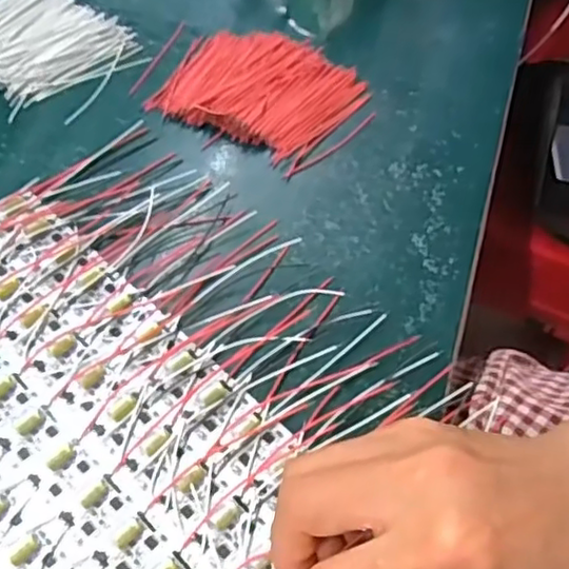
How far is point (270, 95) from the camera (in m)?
0.409
